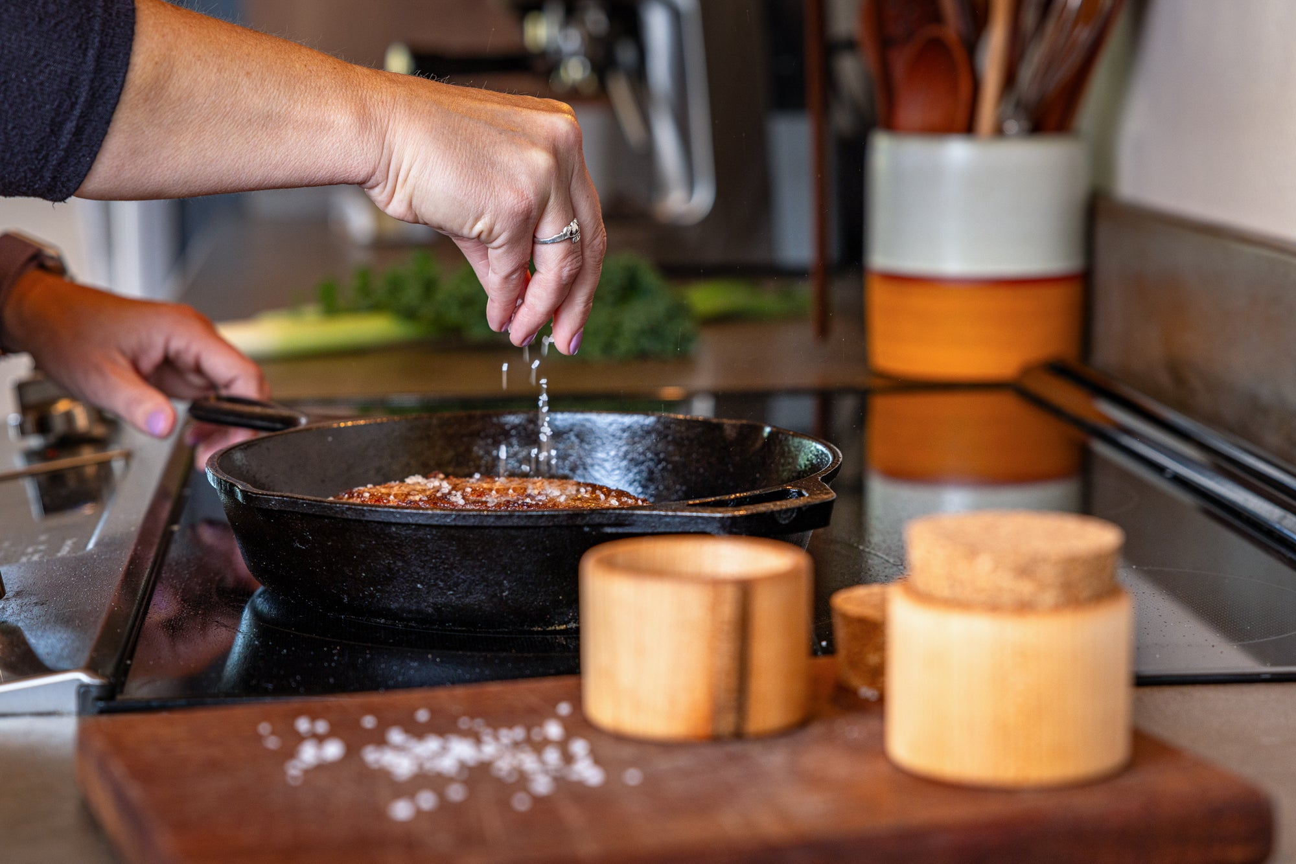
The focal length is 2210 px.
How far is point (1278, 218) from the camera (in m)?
1.233
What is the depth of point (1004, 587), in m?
0.701
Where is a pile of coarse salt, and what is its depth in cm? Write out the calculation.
Position in the image: (456, 756)
Opposite edges: (262, 741), (640, 772)
Apparent size = √((640 − 262)² + (772 − 741)²) = 379 px
True size ≈ 12.7 cm
Distance = focal length × true size / apparent size = 2210 × 12.7 / 379 = 74.1 cm
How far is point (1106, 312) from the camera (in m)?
1.503
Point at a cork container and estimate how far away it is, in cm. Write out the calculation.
Position in the image: (1009, 650)
Opposite edges: (1004, 785), (1015, 513)
Apparent size = √((1015 − 1004)² + (785 − 513)²) = 272 px
True size ≈ 8.7 cm
Distance = focal length × true size / apparent size = 2210 × 8.7 / 272 = 70.7 cm
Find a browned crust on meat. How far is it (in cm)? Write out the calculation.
Position in the image: (488, 492)
Opposite edges: (338, 492), (647, 500)
Apparent size = √((647 − 338)² + (500 − 492)²) = 309 px
True size ≈ 13.6 cm
Distance = focal length × true size / apparent size = 2210 × 13.6 / 309 = 97.3 cm
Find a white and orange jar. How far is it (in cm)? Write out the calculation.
Position in the image: (973, 255)
Opposite edges: (939, 379), (1004, 138)
Apparent size = √((1004 − 939)² + (379 − 138)²) = 250 px
True size ≈ 16.9 cm
Distance = focal length × true size / apparent size = 2210 × 16.9 / 250 = 149.4 cm
